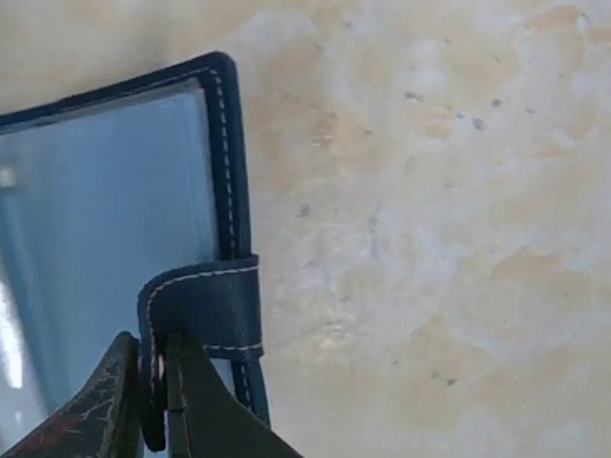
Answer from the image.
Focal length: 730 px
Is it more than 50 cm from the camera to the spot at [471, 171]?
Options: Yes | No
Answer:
No
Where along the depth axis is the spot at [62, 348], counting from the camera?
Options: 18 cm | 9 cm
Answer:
18 cm
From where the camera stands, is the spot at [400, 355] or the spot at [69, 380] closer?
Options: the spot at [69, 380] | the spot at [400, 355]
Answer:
the spot at [69, 380]
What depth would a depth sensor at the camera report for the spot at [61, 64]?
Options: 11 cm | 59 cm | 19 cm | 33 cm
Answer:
19 cm
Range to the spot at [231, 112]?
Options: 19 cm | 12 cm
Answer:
19 cm
